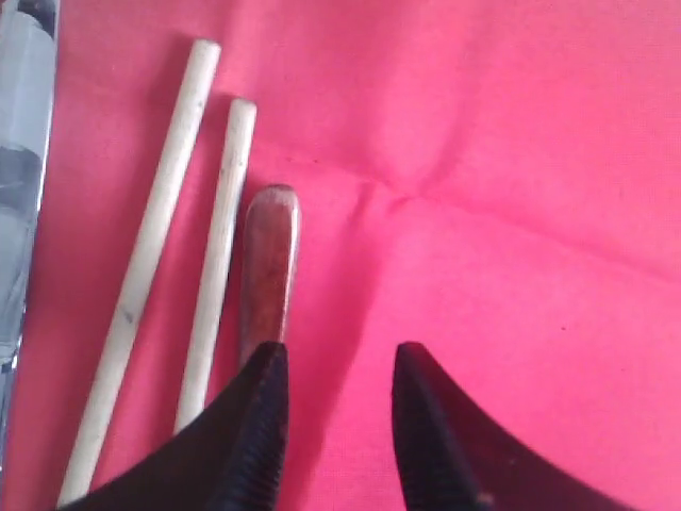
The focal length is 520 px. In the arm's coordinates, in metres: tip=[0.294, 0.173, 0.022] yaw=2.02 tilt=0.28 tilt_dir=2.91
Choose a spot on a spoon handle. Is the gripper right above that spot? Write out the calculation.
Spoon handle: pixel (268, 266)
Spot straight below the gripper: (320, 334)
Gap right in the picture ≈ -0.016 m
Gap up in the picture ≈ 0.021 m
Picture right, in the arm's axes = (cos(yaw), sin(yaw)) = (cos(2.02), sin(2.02)) = (-0.434, 0.901)
Picture up, in the arm's axes = (-sin(yaw), cos(yaw)) = (-0.901, -0.434)
Move = gap right · picture right + gap up · picture up = -0.016 · (-0.434, 0.901) + 0.021 · (-0.901, -0.434) = (-0.012, -0.024) m
New position = tip + move = (0.294, 0.173) + (-0.012, -0.024) = (0.282, 0.149) m
Distance to move = √((-0.012)² + (-0.024)²) = 0.027 m
Lined up (within 0.02 m)? 0.027 ≥ 0.02, so no
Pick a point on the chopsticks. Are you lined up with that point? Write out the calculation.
Chopsticks: pixel (218, 245)
Spot straight below the gripper: (320, 334)
Gap right in the picture ≈ -0.029 m
Gap up in the picture ≈ 0.026 m
Picture right, in the arm's axes = (cos(yaw), sin(yaw)) = (cos(2.02), sin(2.02)) = (-0.434, 0.901)
Picture up, in the arm's axes = (-sin(yaw), cos(yaw)) = (-0.901, -0.434)
Move = gap right · picture right + gap up · picture up = -0.029 · (-0.434, 0.901) + 0.026 · (-0.901, -0.434) = (-0.011, -0.037) m
New position = tip + move = (0.294, 0.173) + (-0.011, -0.037) = (0.283, 0.136) m
Distance to move = √((-0.011)² + (-0.037)²) = 0.039 m
Lined up (within 0.02 m)? 0.039 ≥ 0.02, so no
